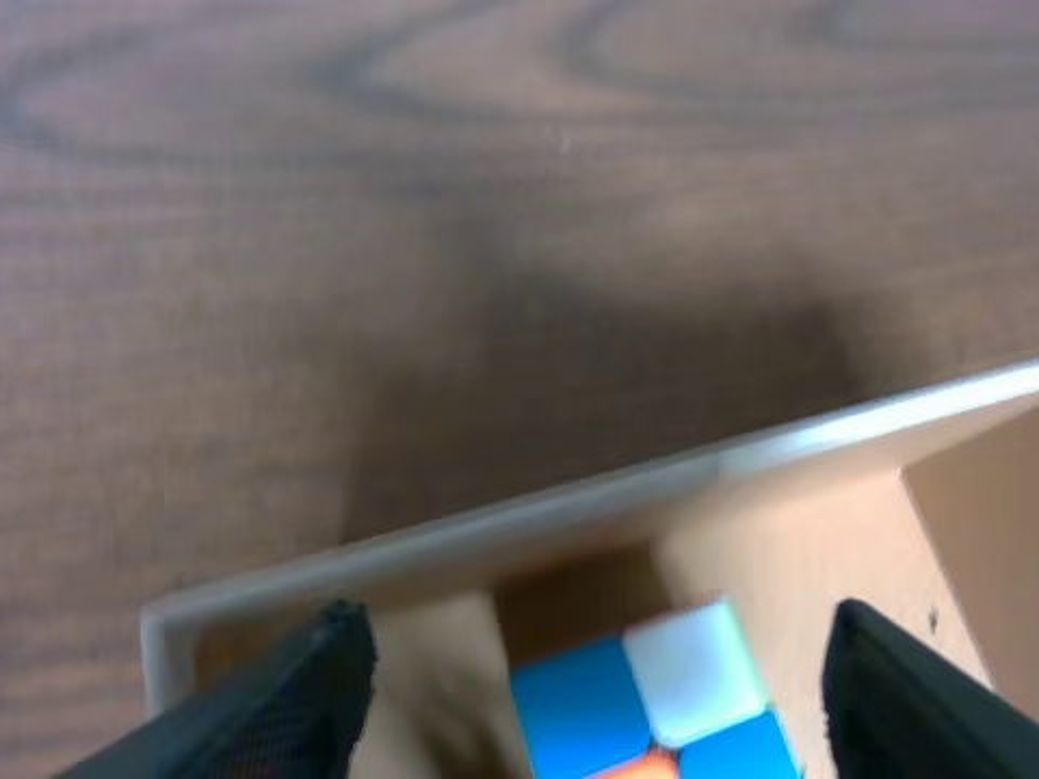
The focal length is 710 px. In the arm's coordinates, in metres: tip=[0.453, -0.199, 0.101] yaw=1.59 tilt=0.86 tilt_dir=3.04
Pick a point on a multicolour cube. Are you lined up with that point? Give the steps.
Multicolour cube: at (646, 706)
Spot straight below the gripper: (542, 655)
Offset right in the picture: about 0.021 m
Offset up in the picture: about -0.009 m
Picture right, in the arm's axes = (cos(yaw), sin(yaw)) = (cos(1.59), sin(1.59)) = (-0.019, 1.000)
Picture up, in the arm's axes = (-sin(yaw), cos(yaw)) = (-1.000, -0.019)
Move = offset right * picture right + offset up * picture up = 0.021 * (-0.019, 1.000) + (-0.009) * (-1.000, -0.019) = (0.009, 0.021) m
New position = tip + move = (0.453, -0.199) + (0.009, 0.021) = (0.462, -0.178) m
Distance to move = sqrt(0.009^2 + 0.021^2) = 0.023 m
Lined up (within 0.02 m)? 0.023 >= 0.02, so no
